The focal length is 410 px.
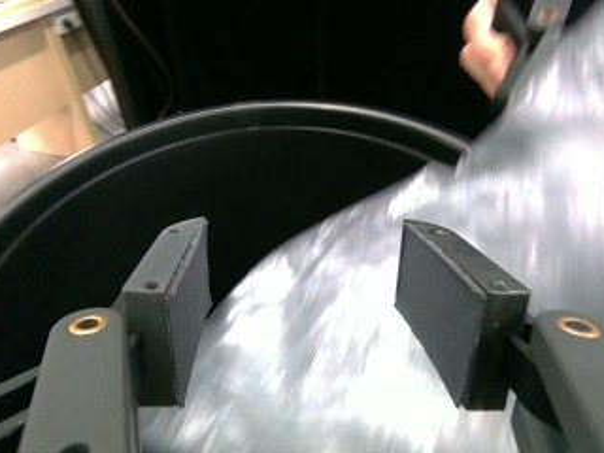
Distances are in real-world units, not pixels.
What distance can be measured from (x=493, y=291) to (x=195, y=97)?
1.671 m

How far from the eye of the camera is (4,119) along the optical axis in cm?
148.0

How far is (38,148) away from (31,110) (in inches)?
22.31

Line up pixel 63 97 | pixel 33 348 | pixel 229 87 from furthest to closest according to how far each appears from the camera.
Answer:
pixel 63 97 → pixel 229 87 → pixel 33 348

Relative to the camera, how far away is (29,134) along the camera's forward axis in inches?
79.34

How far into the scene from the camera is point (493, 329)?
7.4 cm

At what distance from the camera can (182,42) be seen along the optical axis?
4.735 ft

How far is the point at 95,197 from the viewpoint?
0.218 m

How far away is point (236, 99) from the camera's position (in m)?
1.521

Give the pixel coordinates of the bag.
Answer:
[359,359]

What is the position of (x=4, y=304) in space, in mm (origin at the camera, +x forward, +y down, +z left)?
(170, 35, 132)

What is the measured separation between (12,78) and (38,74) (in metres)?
0.122

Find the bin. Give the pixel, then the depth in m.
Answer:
(57, 206), 0.202 m

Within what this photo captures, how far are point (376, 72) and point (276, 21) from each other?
34.6cm

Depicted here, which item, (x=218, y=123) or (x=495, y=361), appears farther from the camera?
(x=218, y=123)

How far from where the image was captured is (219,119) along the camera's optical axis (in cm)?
24.2

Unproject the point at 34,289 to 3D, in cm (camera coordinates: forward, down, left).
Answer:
(18.8, 3.1, 13.0)

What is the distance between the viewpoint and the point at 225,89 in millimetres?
1511

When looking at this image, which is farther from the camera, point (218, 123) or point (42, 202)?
point (218, 123)
